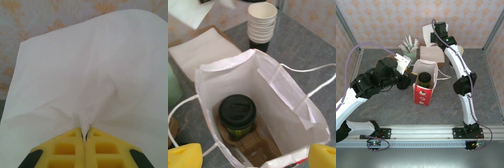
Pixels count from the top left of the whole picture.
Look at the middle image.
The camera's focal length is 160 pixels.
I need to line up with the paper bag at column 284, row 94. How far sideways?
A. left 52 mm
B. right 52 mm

B.

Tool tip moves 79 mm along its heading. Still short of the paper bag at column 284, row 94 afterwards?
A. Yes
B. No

A.

